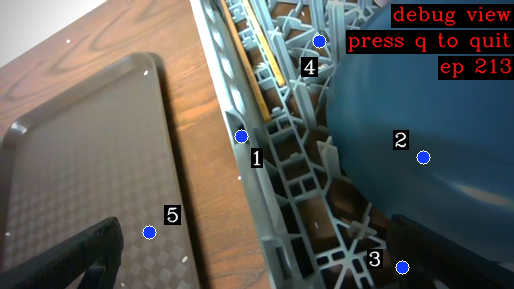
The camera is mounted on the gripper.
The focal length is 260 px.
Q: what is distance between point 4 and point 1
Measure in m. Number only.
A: 0.166
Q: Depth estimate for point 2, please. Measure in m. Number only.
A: 0.141
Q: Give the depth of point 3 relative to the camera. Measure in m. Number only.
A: 0.074
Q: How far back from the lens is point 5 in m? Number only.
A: 0.287
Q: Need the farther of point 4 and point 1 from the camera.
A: point 4
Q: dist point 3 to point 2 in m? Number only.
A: 0.088
